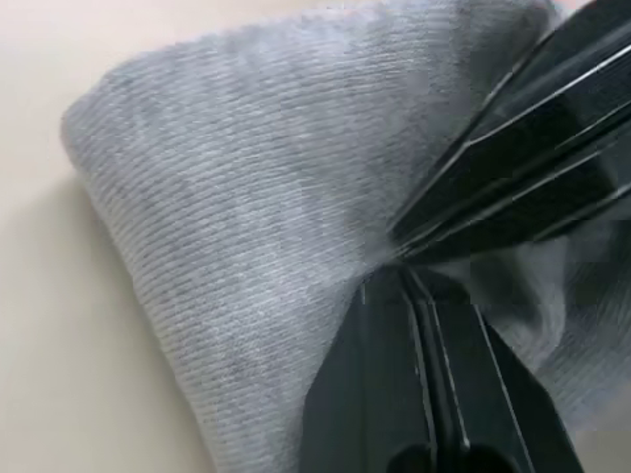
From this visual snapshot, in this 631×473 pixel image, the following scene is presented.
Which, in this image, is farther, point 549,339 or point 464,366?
point 549,339

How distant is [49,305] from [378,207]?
59mm

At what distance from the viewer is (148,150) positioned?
0.259 ft

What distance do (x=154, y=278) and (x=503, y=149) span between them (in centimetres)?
5.7

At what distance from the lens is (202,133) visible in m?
0.081

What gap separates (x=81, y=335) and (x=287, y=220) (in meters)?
0.040

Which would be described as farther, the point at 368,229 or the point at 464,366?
the point at 368,229

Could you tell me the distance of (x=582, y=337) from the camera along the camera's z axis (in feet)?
0.303

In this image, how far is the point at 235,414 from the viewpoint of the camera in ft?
0.243

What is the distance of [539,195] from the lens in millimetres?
79

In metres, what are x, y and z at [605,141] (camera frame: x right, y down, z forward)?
(0.043, -0.014, 0.074)

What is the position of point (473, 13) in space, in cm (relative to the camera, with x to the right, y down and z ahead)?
(2.9, -4.2, 9.5)

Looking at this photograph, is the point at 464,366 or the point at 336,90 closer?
the point at 464,366

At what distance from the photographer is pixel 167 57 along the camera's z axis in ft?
0.272

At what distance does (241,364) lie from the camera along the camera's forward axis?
0.245 feet

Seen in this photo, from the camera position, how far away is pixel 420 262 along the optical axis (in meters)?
0.093

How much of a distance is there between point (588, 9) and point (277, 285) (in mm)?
62

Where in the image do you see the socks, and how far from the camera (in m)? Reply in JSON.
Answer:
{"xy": [252, 266], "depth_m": 0.079}
